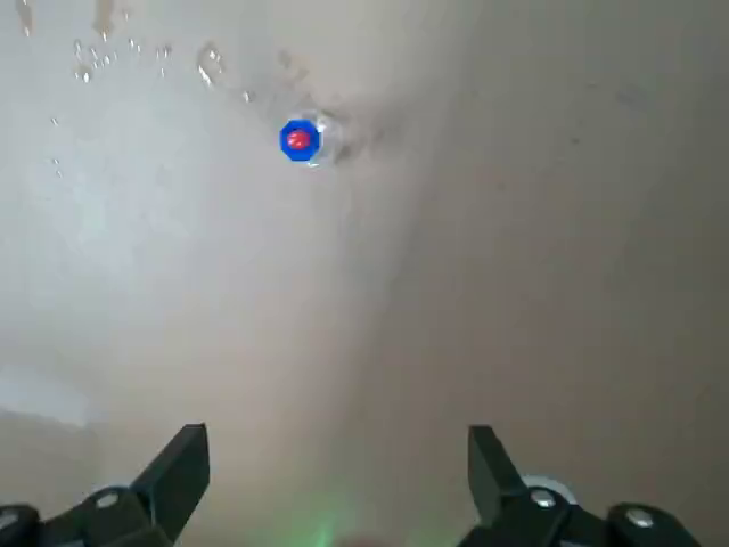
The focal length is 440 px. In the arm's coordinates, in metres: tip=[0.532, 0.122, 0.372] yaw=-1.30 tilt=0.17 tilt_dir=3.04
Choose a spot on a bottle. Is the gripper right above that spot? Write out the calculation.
Bottle: pixel (299, 139)
Where the gripper would land: (378, 237)
Gap right in the picture ≈ -0.062 m
Gap up in the picture ≈ 0.105 m
Picture right, in the arm's axes = (cos(yaw), sin(yaw)) = (cos(-1.30), sin(-1.30)) = (0.267, -0.964)
Picture up, in the arm's axes = (-sin(yaw), cos(yaw)) = (0.964, 0.267)
Move = gap right * picture right + gap up * picture up = -0.062 * (0.267, -0.964) + 0.105 * (0.964, 0.267) = (0.085, 0.088) m
Target = tip + move = (0.532, 0.122) + (0.085, 0.088) = (0.617, 0.210) m
Distance to move = sqrt(0.085^2 + 0.088^2) = 0.122 m
Lined up (within 0.02 m)? 0.122 >= 0.02, so no
